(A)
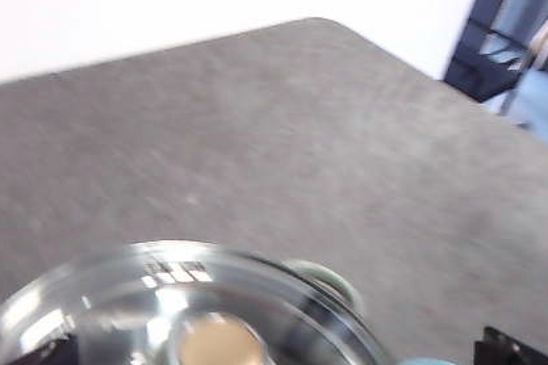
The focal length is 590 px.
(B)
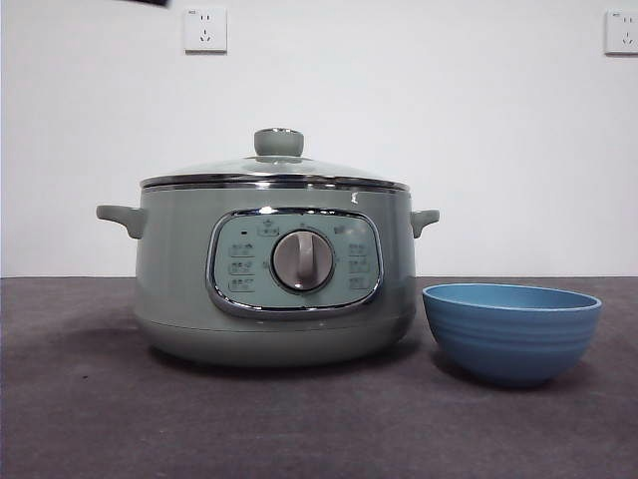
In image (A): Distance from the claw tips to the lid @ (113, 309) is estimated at 0.249 m.
